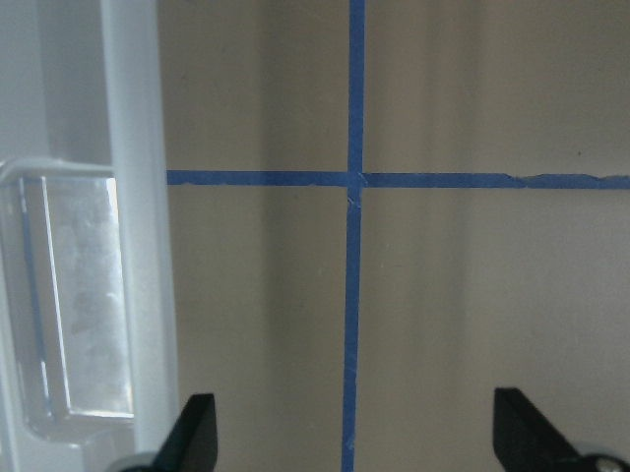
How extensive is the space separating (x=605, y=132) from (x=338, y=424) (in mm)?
280

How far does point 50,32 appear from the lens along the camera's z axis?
0.983 ft

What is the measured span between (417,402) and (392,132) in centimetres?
20.1

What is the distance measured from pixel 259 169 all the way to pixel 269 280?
8.0cm

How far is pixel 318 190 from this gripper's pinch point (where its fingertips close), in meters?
0.18

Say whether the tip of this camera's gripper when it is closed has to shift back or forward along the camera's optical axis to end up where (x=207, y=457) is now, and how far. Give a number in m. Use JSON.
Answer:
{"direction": "back", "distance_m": 0.025}

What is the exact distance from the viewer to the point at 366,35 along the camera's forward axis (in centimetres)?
29.4

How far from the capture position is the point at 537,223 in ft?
1.03

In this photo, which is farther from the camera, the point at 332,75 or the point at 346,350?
the point at 346,350

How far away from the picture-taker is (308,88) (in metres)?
0.30

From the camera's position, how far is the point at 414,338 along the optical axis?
33.5 cm

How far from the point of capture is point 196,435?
0.12m

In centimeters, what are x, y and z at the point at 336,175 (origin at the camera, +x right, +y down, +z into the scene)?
(1.3, -4.1, 31.3)

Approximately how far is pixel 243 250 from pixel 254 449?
0.16m

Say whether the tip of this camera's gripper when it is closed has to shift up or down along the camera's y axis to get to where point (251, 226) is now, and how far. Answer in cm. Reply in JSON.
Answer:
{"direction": "up", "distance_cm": 6.4}

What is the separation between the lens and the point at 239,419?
35.3cm

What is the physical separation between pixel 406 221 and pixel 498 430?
19.0 centimetres

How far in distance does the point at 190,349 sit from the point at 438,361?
0.606 ft

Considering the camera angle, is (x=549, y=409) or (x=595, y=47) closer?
(x=595, y=47)

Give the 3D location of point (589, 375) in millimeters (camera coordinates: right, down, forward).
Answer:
(200, 103, 336)

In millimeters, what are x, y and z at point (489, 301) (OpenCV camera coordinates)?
(123, 47, 327)

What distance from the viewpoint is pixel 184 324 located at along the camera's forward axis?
1.113 ft

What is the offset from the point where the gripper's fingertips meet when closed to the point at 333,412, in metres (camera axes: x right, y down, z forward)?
(0.001, 0.077, 0.189)

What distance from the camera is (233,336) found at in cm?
34.0
